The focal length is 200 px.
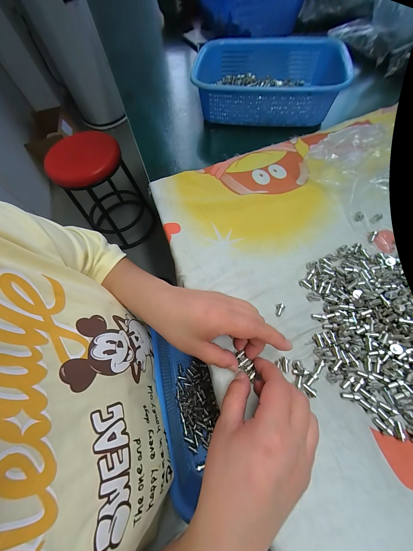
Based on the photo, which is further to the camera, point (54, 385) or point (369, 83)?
point (369, 83)

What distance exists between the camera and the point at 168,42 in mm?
668

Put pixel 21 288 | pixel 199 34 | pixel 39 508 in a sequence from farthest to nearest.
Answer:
pixel 199 34 > pixel 21 288 > pixel 39 508

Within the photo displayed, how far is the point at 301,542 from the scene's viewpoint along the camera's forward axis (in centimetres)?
16.8

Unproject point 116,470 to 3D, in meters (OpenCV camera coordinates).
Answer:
(-0.073, 0.157, 0.165)

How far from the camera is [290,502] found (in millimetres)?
147

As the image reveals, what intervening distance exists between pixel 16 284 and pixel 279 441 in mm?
235

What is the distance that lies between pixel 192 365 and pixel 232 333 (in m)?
0.21

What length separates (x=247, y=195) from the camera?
335 mm

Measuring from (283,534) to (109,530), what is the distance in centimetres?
14.2

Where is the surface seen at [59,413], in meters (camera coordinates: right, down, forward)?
(-0.111, 0.104, 0.154)

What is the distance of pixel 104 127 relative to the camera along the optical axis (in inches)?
75.71

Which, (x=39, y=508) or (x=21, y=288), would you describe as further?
(x=21, y=288)

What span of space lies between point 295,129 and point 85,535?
580mm

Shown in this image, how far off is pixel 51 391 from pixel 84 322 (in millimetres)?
58

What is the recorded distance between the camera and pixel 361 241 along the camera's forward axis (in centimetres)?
28.7

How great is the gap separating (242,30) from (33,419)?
80.8cm

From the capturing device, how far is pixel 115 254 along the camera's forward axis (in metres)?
0.30

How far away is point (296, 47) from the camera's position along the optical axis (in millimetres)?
406

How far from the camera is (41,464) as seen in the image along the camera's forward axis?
13.7 centimetres

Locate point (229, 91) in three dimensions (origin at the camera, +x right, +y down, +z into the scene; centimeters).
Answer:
(4.0, -32.1, 35.7)

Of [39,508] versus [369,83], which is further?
[369,83]

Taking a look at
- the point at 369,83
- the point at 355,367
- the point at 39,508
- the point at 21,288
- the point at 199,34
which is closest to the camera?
the point at 39,508
